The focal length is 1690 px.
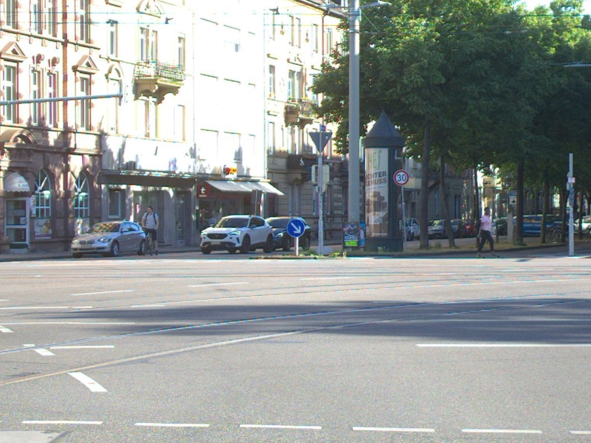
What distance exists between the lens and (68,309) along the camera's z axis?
22.5 metres

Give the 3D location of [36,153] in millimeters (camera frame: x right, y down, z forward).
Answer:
(-10552, -2755, 69570)

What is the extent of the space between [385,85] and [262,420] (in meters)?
58.0

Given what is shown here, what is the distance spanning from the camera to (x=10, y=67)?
68.0 meters

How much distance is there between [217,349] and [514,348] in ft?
9.65

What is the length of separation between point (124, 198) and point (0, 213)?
35.6ft

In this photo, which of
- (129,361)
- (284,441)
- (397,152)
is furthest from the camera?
(397,152)

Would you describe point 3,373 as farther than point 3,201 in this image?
No

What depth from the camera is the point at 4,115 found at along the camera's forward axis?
2659 inches

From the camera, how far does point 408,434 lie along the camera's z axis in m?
10.7

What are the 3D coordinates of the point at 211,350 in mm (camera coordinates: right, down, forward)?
(-809, 1233, 16347)

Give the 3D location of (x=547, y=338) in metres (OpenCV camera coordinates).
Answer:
(2.66, 1.23, 17.84)

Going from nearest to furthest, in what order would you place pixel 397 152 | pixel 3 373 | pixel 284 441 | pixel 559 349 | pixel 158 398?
pixel 284 441 → pixel 158 398 → pixel 3 373 → pixel 559 349 → pixel 397 152

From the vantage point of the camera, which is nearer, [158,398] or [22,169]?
[158,398]

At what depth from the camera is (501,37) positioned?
67587mm

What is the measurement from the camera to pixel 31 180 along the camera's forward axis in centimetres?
6881

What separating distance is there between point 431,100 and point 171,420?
56.8 metres

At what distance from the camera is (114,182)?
7685 cm

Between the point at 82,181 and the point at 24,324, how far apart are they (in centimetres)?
5505

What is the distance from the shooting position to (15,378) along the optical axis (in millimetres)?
13691

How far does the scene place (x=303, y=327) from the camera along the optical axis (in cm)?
1900

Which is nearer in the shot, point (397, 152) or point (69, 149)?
point (397, 152)

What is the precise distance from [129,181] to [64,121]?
6.52 meters
